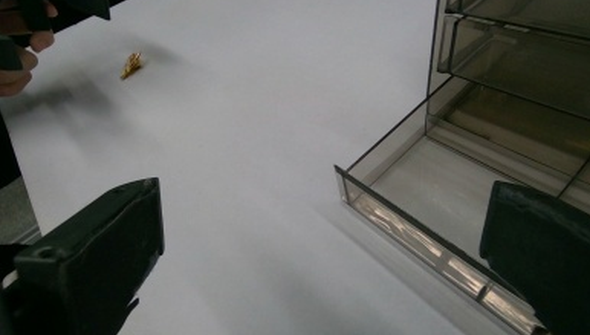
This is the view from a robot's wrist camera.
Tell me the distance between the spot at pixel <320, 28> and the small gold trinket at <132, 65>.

Roughly 19.7 cm in a straight line.

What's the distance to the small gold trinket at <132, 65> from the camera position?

The depth is 33.9 cm.

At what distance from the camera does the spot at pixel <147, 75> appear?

I'd say 32.9 cm.

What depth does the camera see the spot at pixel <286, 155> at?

21.7 cm or so.

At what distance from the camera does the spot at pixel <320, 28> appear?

Looks like 31.3 cm.

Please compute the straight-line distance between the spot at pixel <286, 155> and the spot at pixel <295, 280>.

It's about 8.4 cm.

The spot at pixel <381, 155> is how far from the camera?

I'd estimate 19.7 cm.

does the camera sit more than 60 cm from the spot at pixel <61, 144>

no

